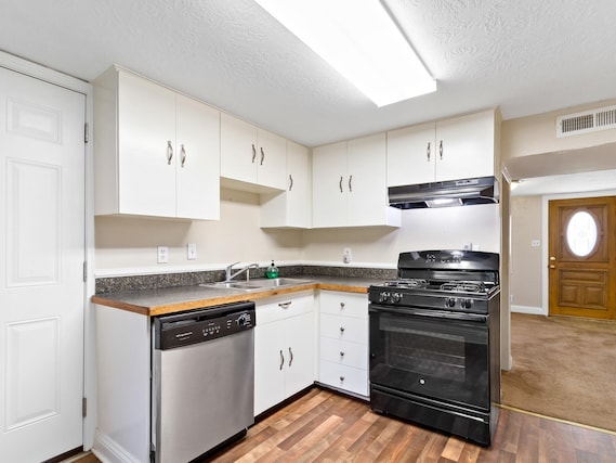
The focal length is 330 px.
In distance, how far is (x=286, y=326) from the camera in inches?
95.4

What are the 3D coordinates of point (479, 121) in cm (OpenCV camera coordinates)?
(125, -80, 236)

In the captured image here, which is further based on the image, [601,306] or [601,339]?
[601,306]

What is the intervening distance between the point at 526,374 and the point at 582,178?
116 inches

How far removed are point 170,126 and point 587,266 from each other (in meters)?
6.58

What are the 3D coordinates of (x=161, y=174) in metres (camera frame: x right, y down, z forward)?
(-0.89, -0.35, 2.04)

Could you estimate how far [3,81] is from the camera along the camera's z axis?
177 centimetres

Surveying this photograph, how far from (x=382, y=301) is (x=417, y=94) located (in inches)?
54.6

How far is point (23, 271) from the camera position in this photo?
6.00 feet

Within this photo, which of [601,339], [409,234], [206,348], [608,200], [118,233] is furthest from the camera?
[608,200]

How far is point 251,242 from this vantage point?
3.08 meters

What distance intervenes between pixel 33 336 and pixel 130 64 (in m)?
1.57

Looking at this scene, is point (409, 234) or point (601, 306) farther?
point (601, 306)

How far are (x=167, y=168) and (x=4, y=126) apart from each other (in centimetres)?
78

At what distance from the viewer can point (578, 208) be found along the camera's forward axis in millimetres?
5426

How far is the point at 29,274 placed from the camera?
6.07 ft

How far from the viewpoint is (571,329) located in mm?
4727

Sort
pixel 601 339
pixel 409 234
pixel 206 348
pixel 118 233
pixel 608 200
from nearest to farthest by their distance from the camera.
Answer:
pixel 206 348 < pixel 118 233 < pixel 409 234 < pixel 601 339 < pixel 608 200

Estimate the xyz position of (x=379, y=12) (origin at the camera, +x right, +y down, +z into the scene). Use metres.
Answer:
(0.30, -0.92, 1.37)

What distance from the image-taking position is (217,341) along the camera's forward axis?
6.06 feet

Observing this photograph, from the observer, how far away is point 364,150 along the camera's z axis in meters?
2.95

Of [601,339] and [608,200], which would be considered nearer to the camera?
[601,339]

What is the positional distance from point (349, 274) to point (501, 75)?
6.76 feet
